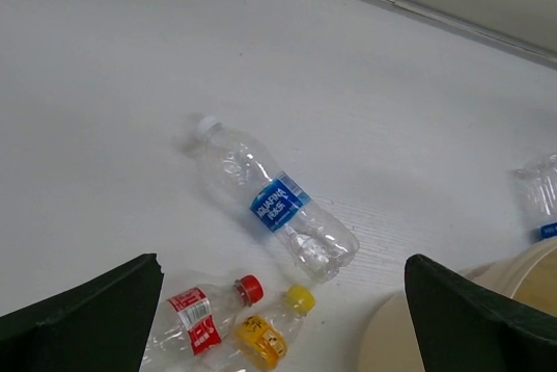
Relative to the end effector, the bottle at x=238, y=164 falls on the left.
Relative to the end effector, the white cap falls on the left.
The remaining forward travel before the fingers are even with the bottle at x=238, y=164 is 271 mm.
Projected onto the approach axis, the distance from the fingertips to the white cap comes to 289 mm.
